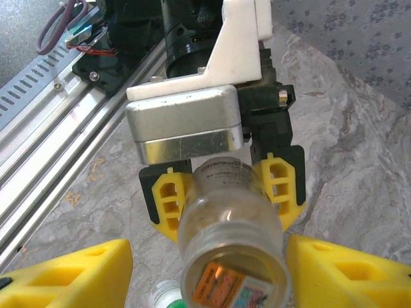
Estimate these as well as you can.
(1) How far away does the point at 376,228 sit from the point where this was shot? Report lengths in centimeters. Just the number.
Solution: 43.1
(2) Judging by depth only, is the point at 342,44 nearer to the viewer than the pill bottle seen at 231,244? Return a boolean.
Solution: false
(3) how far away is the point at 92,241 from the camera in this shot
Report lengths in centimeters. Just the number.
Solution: 30.6
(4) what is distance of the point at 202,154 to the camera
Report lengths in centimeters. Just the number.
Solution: 9.2
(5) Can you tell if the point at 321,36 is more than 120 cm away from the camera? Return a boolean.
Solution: false
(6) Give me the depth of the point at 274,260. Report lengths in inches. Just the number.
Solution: 3.4
